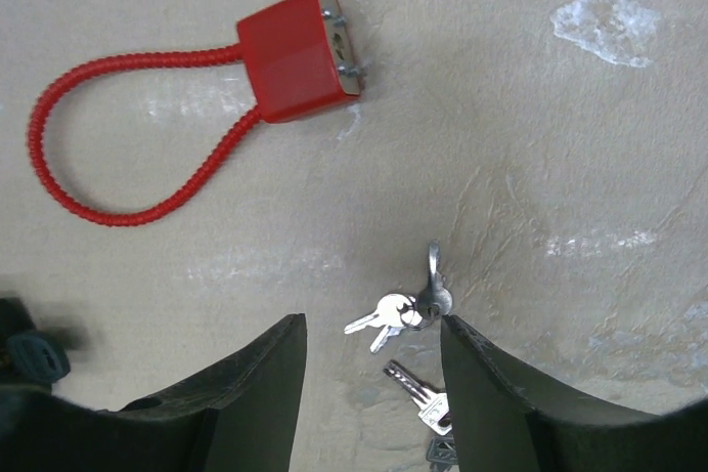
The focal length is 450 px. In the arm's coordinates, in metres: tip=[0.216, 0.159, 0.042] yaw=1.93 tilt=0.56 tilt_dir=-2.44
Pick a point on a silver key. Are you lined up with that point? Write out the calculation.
Silver key: pixel (432, 401)
Where the gripper would land: (389, 294)
Offset right in the image ≈ 0.019 m
Offset up in the image ≈ -0.050 m
Image right, in the arm's axes = (cos(yaw), sin(yaw)) = (cos(1.93), sin(1.93)) = (-0.352, 0.936)
Image up, in the arm's axes = (-sin(yaw), cos(yaw)) = (-0.936, -0.352)
Move = offset right × image right + offset up × image up = 0.019 × (-0.352, 0.936) + (-0.050) × (-0.936, -0.352) = (0.040, 0.035) m
Goal = tip + move = (0.216, 0.159) + (0.040, 0.035) = (0.256, 0.194) m
Length of the move = √(0.040² + 0.035²) = 0.053 m
Lined up (within 0.02 m)? 0.053 ≥ 0.02, so no
